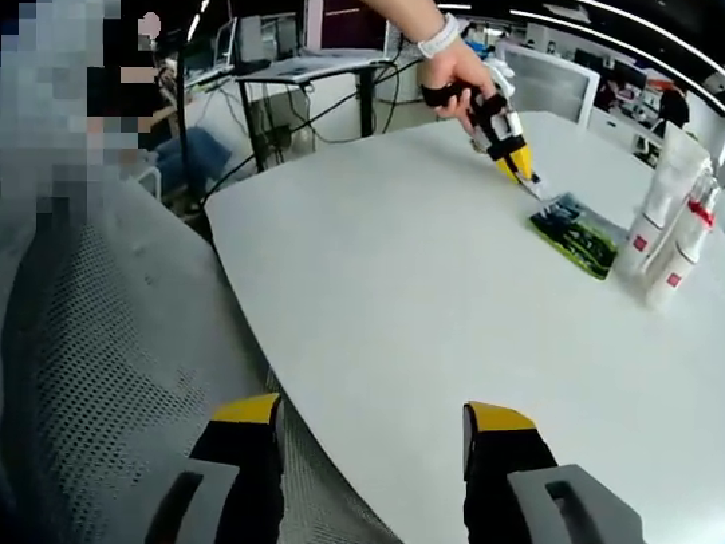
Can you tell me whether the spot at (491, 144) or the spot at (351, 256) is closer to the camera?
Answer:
The spot at (351, 256).
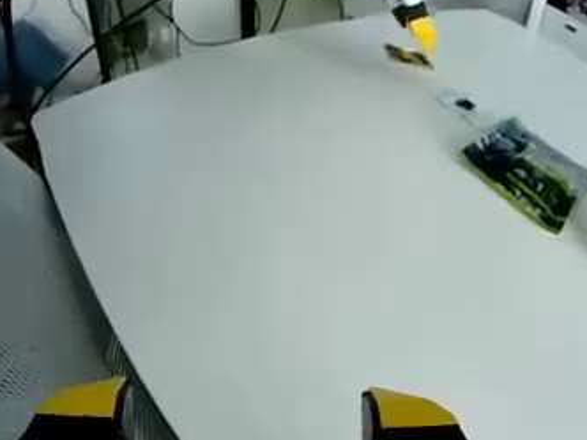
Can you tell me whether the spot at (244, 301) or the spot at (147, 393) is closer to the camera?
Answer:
The spot at (147, 393).
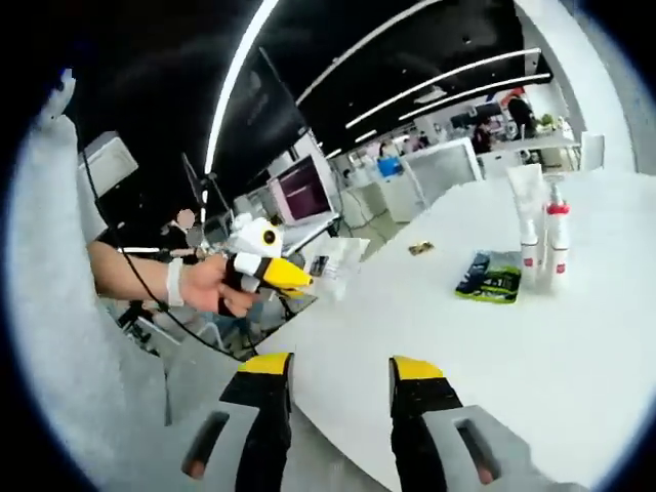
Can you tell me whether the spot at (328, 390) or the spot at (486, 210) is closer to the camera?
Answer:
The spot at (328, 390).
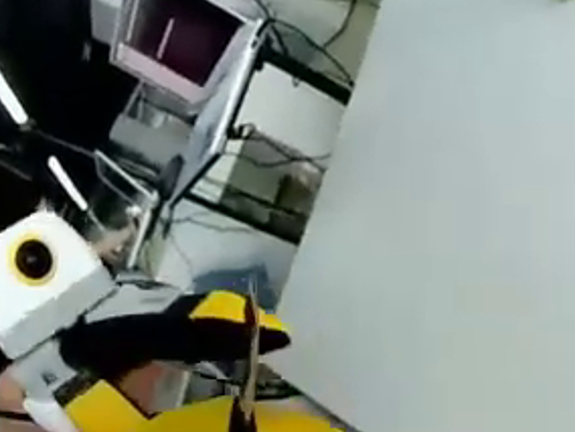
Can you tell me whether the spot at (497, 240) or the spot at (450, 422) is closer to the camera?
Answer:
The spot at (450, 422).
